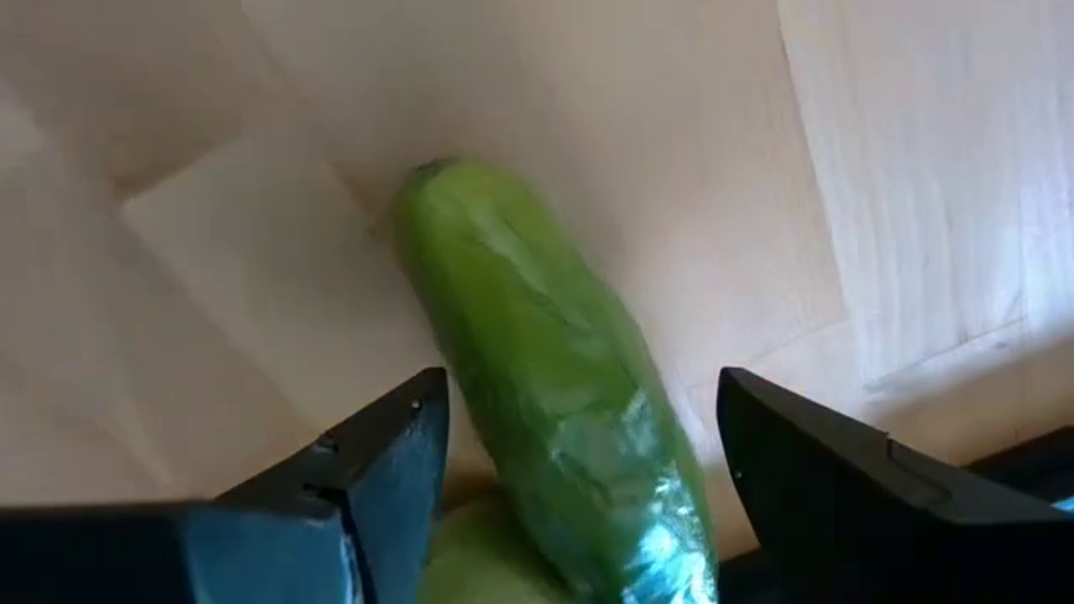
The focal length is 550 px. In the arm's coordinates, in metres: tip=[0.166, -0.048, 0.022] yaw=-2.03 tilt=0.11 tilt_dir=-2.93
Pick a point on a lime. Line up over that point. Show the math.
Lime: at (479, 562)
Where the gripper would land: (588, 393)
Error right in the image ≈ -0.024 m
Error up in the image ≈ -0.054 m
Image right, in the arm's axes = (cos(yaw), sin(yaw)) = (cos(-2.03), sin(-2.03)) = (-0.443, -0.896)
Image up, in the arm's axes = (-sin(yaw), cos(yaw)) = (0.896, -0.443)
Move = error right × image right + error up × image up = -0.024 × (-0.443, -0.896) + (-0.054) × (0.896, -0.443) = (-0.038, 0.045) m
Target = tip + move = (0.166, -0.048) + (-0.038, 0.045) = (0.128, -0.003) m
Length of the move = √((-0.038)² + 0.045²) = 0.059 m
Already lined up (within 0.02 m)? 0.059 ≥ 0.02, so no
